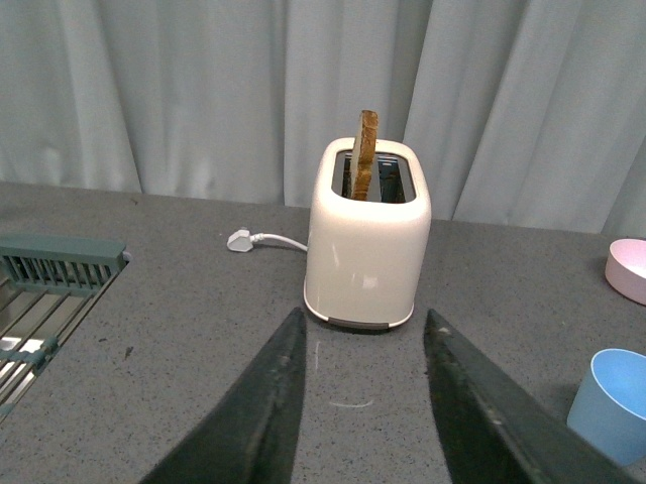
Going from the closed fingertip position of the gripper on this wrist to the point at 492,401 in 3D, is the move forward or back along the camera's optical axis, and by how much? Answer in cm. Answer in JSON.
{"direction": "back", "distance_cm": 3.4}

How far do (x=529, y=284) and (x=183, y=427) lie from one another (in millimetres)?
493

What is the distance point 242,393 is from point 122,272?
0.559m

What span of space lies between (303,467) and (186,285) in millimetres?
292

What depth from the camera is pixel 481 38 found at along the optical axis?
0.564 m

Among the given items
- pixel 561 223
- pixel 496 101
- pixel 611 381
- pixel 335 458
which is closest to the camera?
pixel 335 458

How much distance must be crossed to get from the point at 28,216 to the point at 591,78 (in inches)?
35.95

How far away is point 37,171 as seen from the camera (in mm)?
766

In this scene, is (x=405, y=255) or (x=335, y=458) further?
(x=405, y=255)

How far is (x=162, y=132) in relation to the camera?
70.6 centimetres

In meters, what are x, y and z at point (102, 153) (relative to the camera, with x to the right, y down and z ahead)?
(-0.399, -0.171, 0.725)

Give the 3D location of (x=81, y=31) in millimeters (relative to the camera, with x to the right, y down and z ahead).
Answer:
(-362, -325, 599)

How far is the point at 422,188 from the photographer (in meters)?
0.443

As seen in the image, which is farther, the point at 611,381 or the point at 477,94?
the point at 477,94

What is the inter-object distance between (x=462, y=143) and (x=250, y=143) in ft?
1.159

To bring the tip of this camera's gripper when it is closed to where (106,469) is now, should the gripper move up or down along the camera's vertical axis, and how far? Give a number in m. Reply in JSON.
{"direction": "down", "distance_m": 0.165}

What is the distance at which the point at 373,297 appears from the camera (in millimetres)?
442

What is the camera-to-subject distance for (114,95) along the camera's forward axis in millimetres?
651

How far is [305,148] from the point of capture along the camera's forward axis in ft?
2.231

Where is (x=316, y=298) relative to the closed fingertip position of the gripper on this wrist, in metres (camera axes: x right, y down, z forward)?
(-0.016, 0.037, 0.365)

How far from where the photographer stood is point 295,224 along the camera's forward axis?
69.1 cm

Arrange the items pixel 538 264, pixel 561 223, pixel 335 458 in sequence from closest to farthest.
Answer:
pixel 335 458 → pixel 538 264 → pixel 561 223

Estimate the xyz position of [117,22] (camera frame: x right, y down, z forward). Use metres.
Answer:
(-0.310, -0.341, 0.604)

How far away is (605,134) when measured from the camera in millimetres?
612

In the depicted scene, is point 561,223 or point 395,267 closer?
point 395,267

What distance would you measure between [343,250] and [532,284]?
0.335 m

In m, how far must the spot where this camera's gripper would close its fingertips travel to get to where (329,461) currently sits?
0.300
